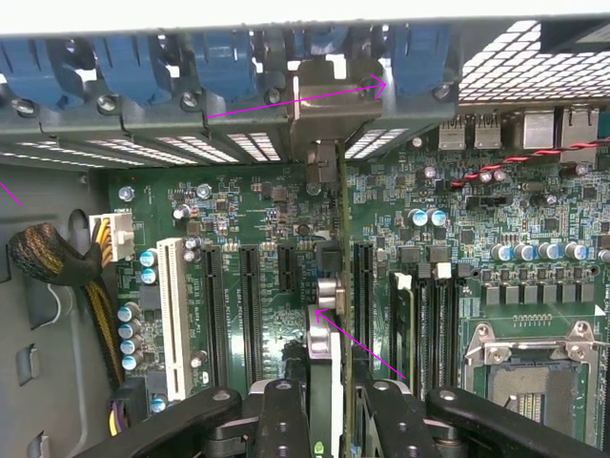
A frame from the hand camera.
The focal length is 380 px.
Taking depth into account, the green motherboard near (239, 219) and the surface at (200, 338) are 0.071 m apart.
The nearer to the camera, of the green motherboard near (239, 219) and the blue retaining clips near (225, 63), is the blue retaining clips.
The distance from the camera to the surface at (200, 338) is 0.209 m.
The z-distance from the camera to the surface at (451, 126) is 0.184 m.
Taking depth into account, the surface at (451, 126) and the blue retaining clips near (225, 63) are 0.139 m apart.
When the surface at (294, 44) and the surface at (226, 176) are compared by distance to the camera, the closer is the surface at (294, 44).
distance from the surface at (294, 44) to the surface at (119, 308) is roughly 0.177 m
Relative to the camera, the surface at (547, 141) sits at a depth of 0.173 m.
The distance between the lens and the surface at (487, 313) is 0.208 m.
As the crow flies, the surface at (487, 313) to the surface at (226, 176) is 0.163 m.
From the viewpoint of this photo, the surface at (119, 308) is 0.206 m away.
